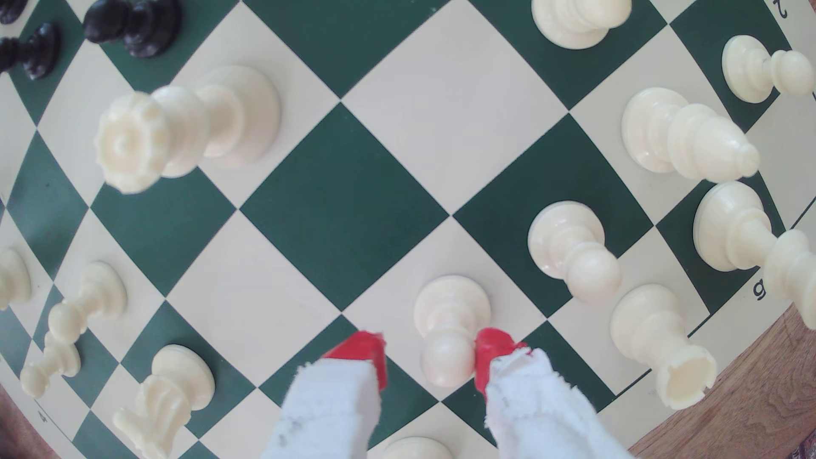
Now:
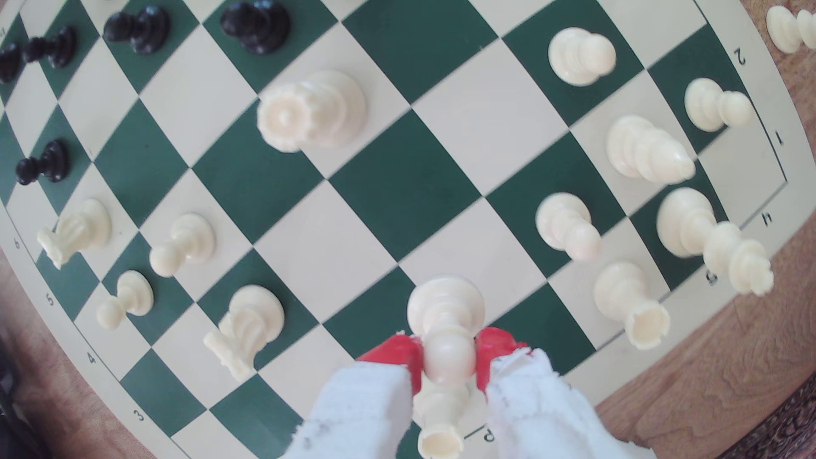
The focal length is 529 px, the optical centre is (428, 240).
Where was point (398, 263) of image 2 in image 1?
[342, 312]
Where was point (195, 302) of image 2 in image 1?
[120, 363]
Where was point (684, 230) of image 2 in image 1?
[732, 239]
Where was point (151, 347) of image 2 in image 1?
[89, 409]
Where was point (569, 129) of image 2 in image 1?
[568, 111]
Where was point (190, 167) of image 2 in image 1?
[89, 207]
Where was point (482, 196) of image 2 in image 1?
[450, 216]
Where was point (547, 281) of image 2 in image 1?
[547, 320]
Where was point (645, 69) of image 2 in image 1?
[668, 24]
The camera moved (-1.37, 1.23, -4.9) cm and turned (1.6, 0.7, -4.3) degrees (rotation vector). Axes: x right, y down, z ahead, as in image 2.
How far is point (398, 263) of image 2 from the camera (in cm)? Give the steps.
Same point in image 1: (342, 312)
Lens distortion: small
Without the rotation = (342, 312) rotated by (-1.6, -0.7, 4.3) degrees = (329, 320)
Parallax in x = 329 - 398 = -69 px
Pixels from centre = 329 - 428 = -99 px
Depth = (focal length * move right - pixels from centre * move ahead) / parallax = (529 * (-1.37) - (-99) * (-4.9)) / (-69) = (-724.73 - 485.1) / (-69) = -1209.83 / (-69) = 17.5 cm
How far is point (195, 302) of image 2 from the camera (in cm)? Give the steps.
Same point in image 1: (120, 363)
Lens distortion: too large to triangulate
Depth ≈ 18.4 cm
